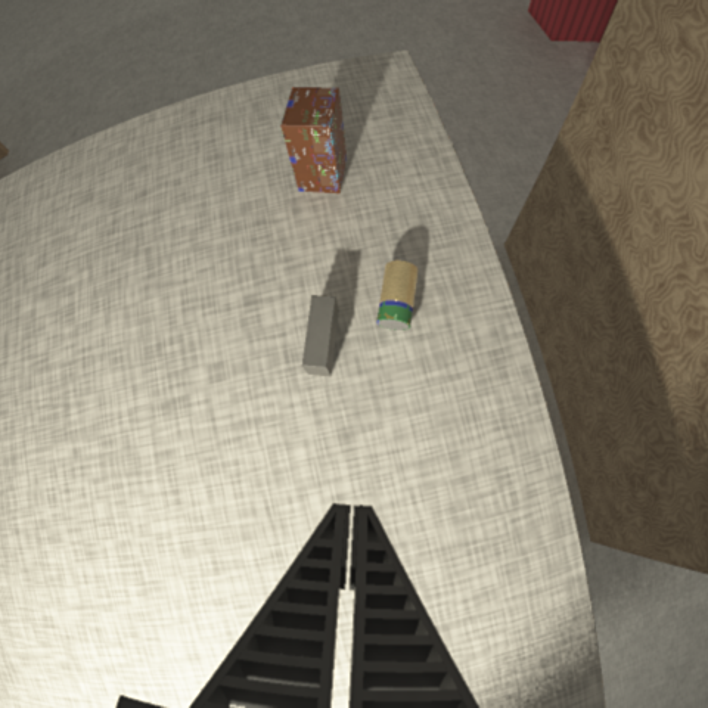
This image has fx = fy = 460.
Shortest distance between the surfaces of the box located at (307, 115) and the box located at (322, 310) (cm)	14 centimetres
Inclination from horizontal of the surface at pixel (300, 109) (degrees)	0°
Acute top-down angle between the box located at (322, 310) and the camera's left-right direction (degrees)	84°
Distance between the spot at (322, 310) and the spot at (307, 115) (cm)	19 centimetres
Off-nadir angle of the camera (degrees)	15°
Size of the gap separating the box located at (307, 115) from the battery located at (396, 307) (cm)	11 centimetres
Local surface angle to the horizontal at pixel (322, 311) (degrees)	0°
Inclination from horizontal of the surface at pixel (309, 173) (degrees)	90°
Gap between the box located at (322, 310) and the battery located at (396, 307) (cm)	4 centimetres
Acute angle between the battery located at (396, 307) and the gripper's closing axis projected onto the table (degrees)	84°
